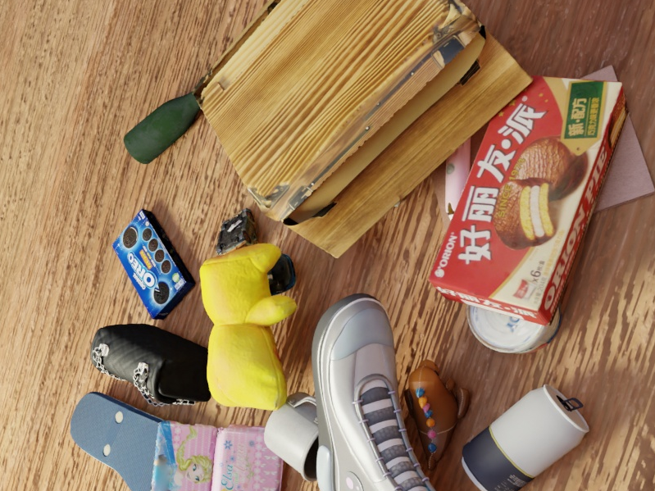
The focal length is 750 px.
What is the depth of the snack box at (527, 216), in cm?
74.0
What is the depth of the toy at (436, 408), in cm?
78.0
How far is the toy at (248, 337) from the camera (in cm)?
88.4
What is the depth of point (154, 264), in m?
1.09
